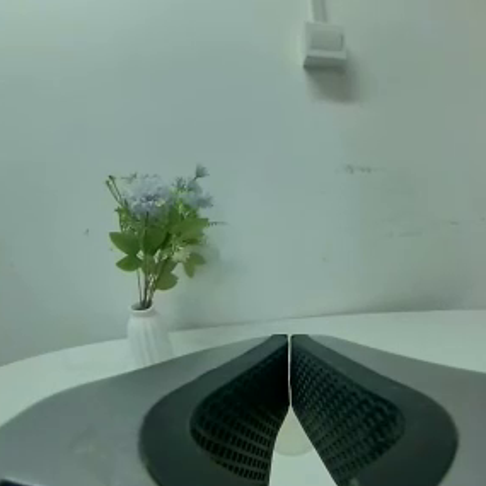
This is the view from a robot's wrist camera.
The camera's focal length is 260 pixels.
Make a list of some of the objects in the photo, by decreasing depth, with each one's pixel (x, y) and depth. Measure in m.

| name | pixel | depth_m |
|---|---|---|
| white wall socket box | [324, 43] | 0.450 |
| white vase | [147, 336] | 0.303 |

